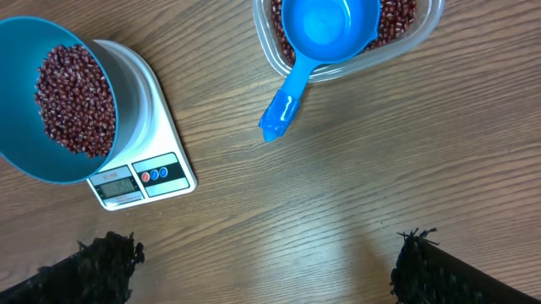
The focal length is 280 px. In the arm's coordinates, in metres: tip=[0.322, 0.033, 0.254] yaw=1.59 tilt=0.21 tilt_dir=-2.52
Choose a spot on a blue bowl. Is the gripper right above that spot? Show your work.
Blue bowl: pixel (30, 35)
Spot straight below the gripper: (294, 126)
Offset right in the image: about -0.272 m
Offset up in the image: about 0.102 m
Image right, in the arm's axes = (cos(yaw), sin(yaw)) = (cos(1.59), sin(1.59)) = (-0.019, 1.000)
Image up, in the arm's axes = (-sin(yaw), cos(yaw)) = (-1.000, -0.019)
Move = offset right * image right + offset up * image up = -0.272 * (-0.019, 1.000) + 0.102 * (-1.000, -0.019) = (-0.097, -0.274) m
Goal = tip + move = (0.322, 0.033) + (-0.097, -0.274) = (0.225, -0.241) m
Distance to move = sqrt((-0.097)^2 + (-0.274)^2) = 0.291 m
Lined up (within 0.02 m)? 0.291 >= 0.02, so no
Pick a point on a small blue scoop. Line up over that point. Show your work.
Small blue scoop: pixel (330, 25)
Spot straight below the gripper: (294, 126)
Offset right in the image: about 0.033 m
Offset up in the image: about 0.108 m
Image right, in the arm's axes = (cos(yaw), sin(yaw)) = (cos(1.59), sin(1.59)) = (-0.019, 1.000)
Image up, in the arm's axes = (-sin(yaw), cos(yaw)) = (-1.000, -0.019)
Move = offset right * image right + offset up * image up = 0.033 * (-0.019, 1.000) + 0.108 * (-1.000, -0.019) = (-0.109, 0.031) m
Goal = tip + move = (0.322, 0.033) + (-0.109, 0.031) = (0.213, 0.064) m
Distance to move = sqrt((-0.109)^2 + 0.031^2) = 0.113 m
Already lined up (within 0.02 m)? 0.113 >= 0.02, so no
